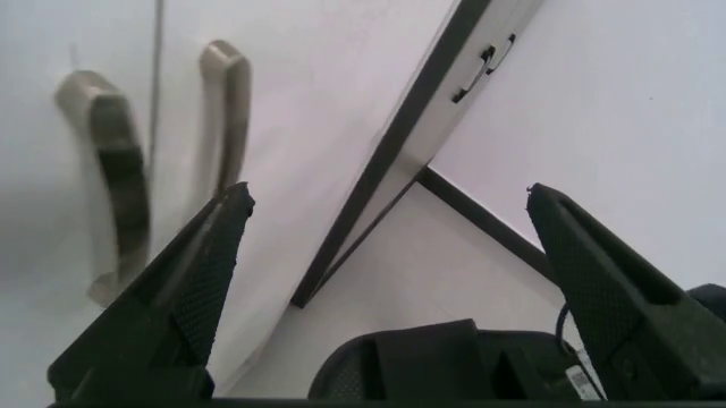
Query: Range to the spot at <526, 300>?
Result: Approximately 105.4 centimetres.
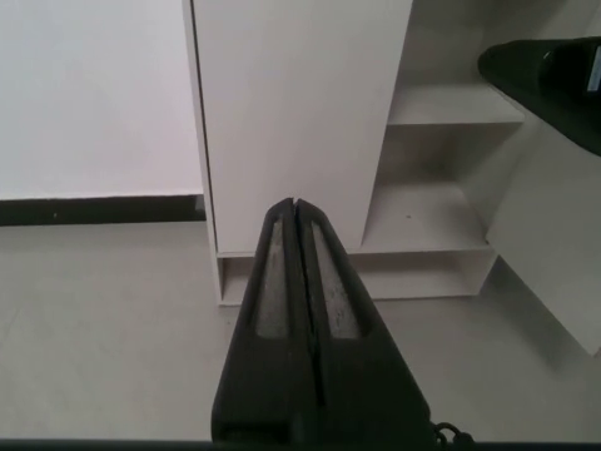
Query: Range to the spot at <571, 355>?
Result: Approximately 60.3 centimetres.
